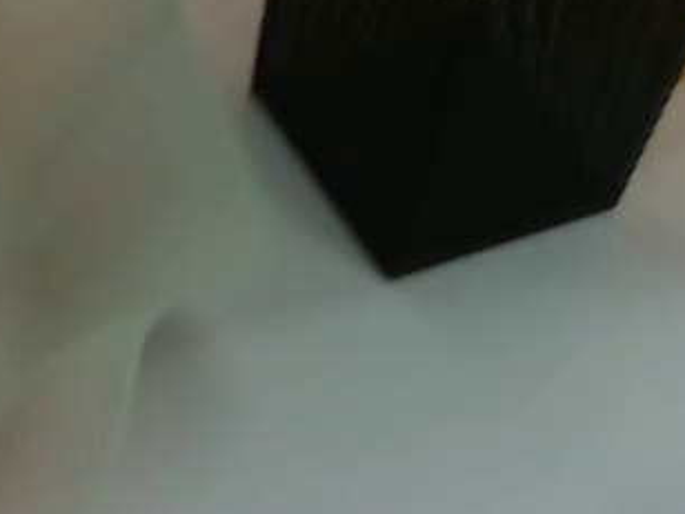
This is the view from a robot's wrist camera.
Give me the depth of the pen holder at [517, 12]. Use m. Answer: 0.265 m
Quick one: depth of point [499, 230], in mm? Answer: 322 mm
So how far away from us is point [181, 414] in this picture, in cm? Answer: 28.0 cm
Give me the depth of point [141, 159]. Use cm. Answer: 26.6 cm
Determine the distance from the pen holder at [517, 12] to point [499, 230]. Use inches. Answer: 2.8 in
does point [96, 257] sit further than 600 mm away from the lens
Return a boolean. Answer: false
